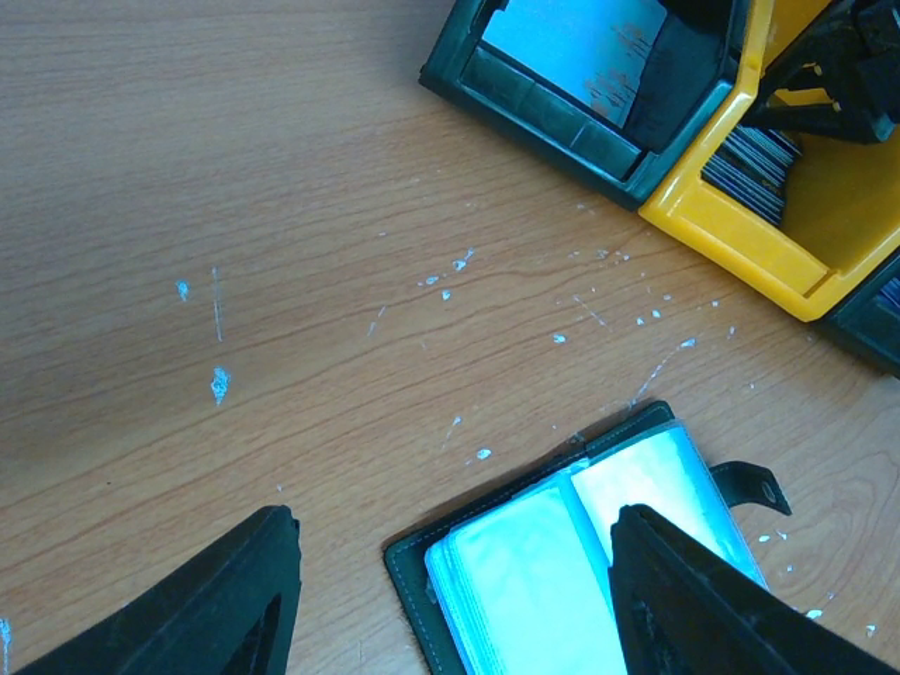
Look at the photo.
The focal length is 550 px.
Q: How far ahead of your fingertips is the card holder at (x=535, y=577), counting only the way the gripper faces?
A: 0.084 m
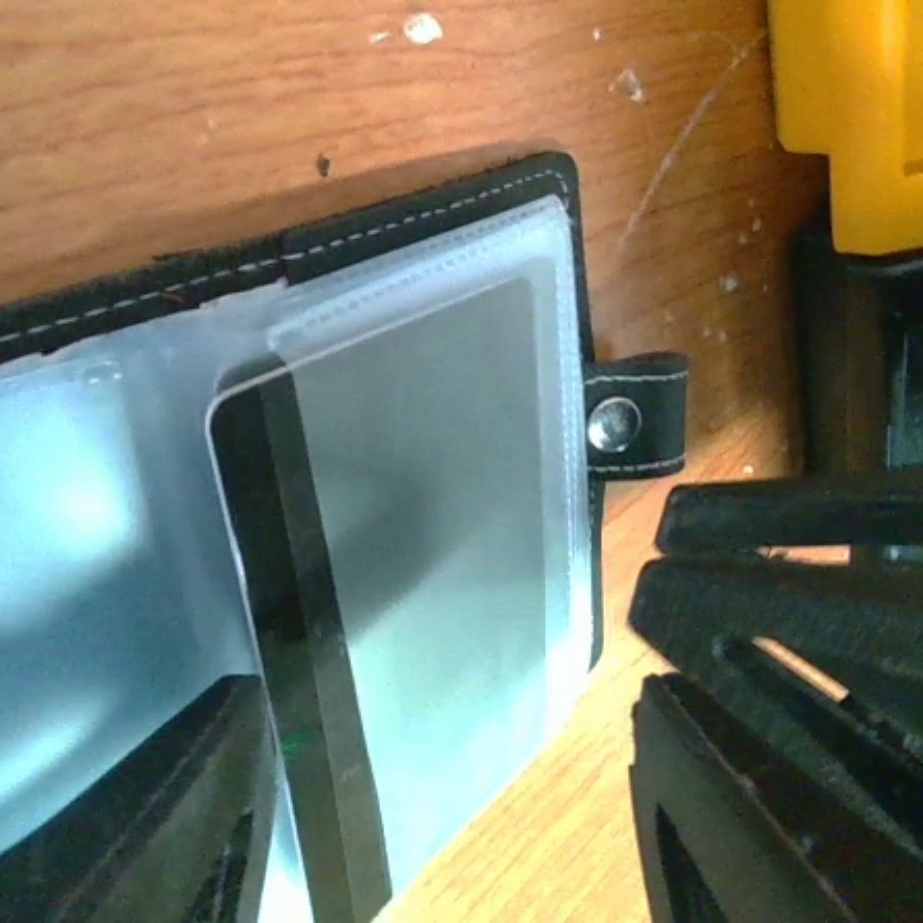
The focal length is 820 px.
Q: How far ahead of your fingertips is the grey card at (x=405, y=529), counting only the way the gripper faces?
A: 0.023 m
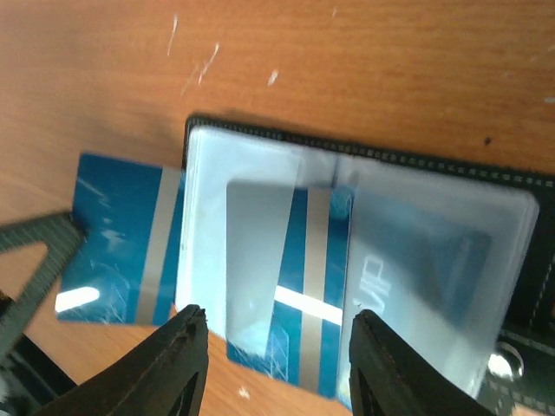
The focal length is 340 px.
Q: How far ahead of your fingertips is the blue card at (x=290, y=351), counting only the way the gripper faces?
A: 0.028 m
